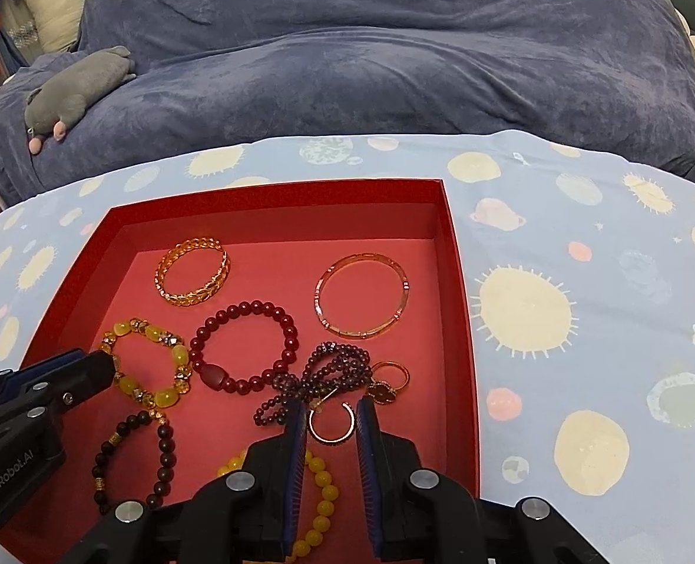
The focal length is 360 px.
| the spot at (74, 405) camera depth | 113 mm |
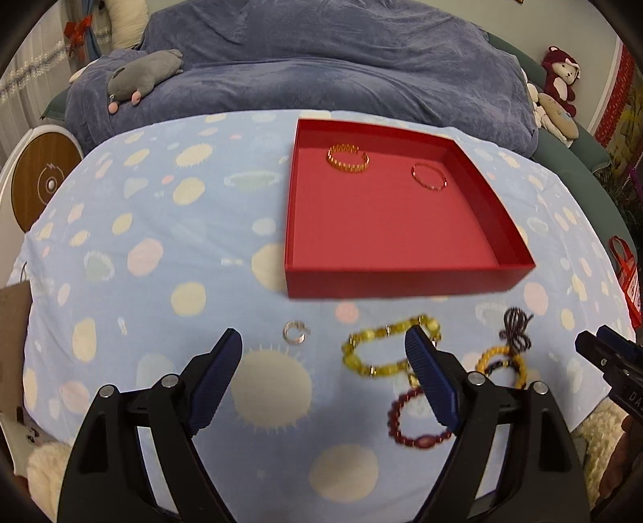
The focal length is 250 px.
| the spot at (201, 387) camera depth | 69 mm |
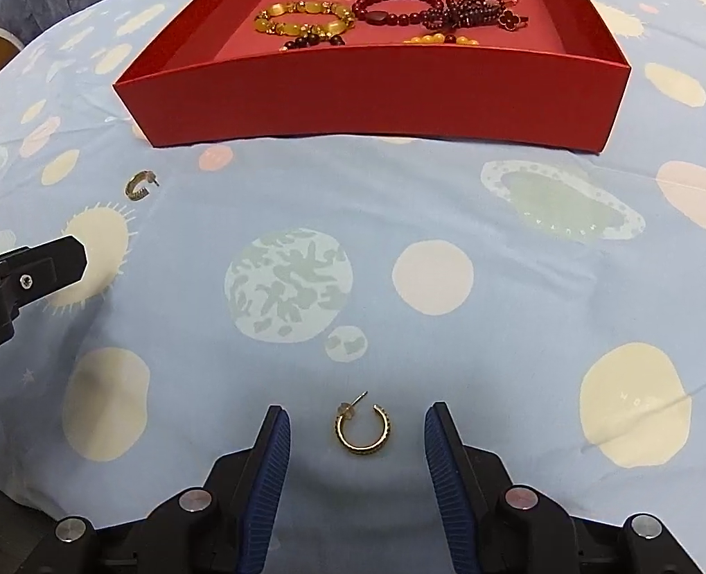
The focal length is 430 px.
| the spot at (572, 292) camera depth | 143 mm |
